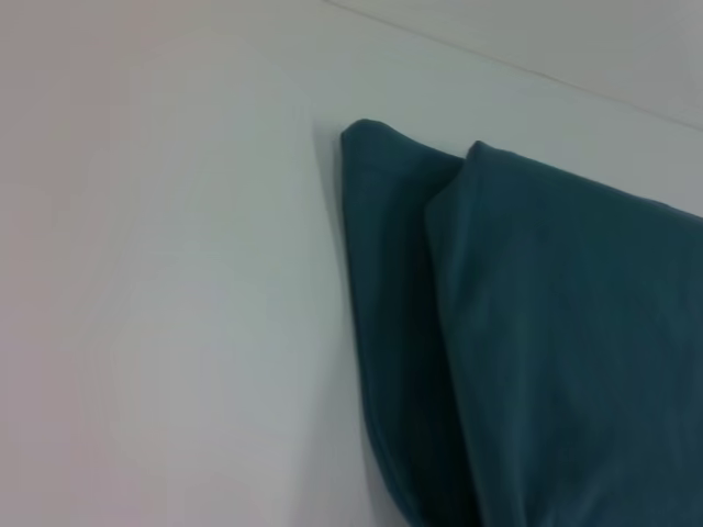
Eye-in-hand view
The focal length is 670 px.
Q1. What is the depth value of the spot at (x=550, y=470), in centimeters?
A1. Looks like 23.7 centimeters.

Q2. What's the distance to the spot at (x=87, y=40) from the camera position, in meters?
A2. That's 0.261 meters.

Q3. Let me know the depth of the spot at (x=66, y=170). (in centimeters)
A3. About 22.6 centimeters.

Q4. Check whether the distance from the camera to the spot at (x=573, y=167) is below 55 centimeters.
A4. yep

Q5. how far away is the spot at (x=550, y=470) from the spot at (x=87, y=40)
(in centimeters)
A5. Straight line: 23.6 centimeters.

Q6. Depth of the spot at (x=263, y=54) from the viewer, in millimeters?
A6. The spot at (x=263, y=54) sits about 299 millimeters away.

